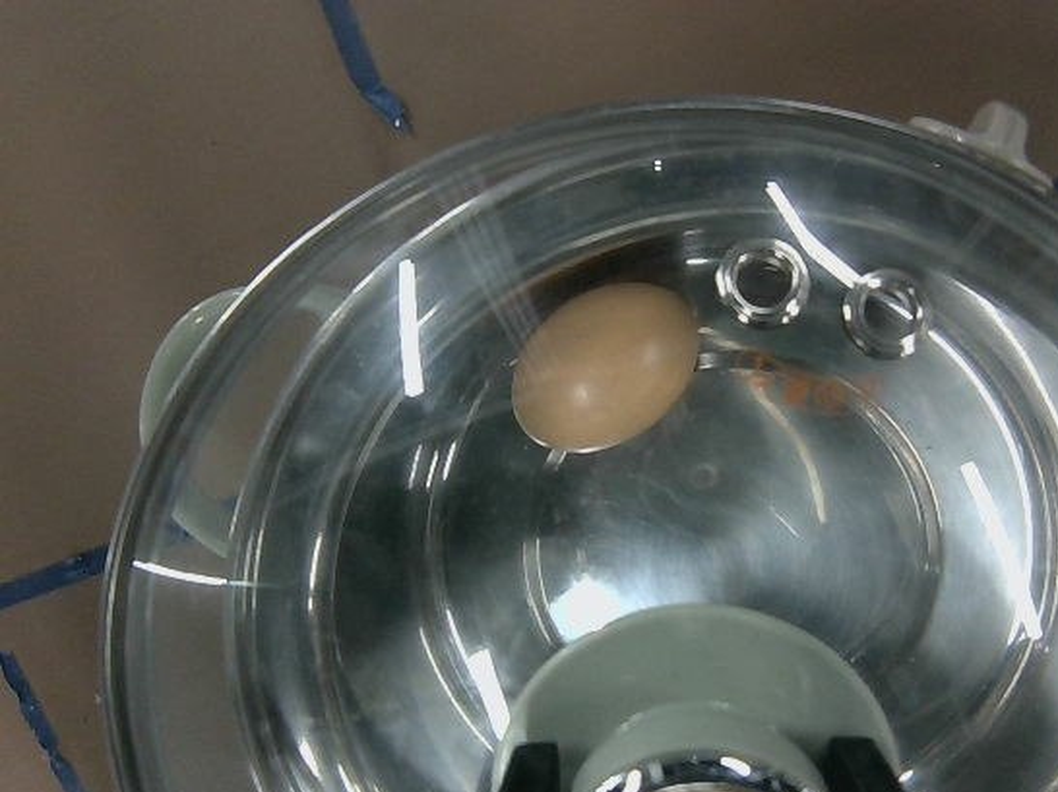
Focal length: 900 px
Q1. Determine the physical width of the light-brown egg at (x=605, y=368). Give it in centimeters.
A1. 5.1

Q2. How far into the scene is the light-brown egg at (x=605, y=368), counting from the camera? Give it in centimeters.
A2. 25.1

